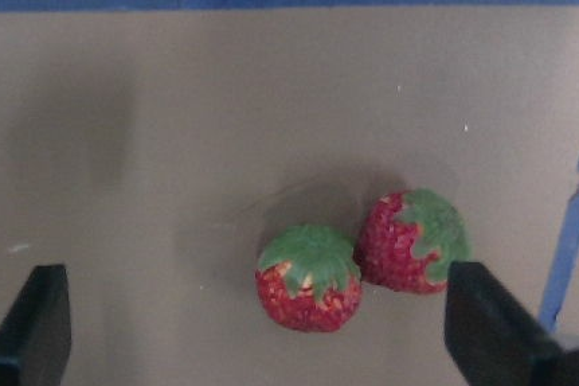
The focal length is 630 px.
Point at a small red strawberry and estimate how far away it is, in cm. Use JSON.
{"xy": [309, 287], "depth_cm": 17.5}
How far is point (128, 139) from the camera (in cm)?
17.6
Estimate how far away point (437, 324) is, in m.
0.226
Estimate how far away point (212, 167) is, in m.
0.185
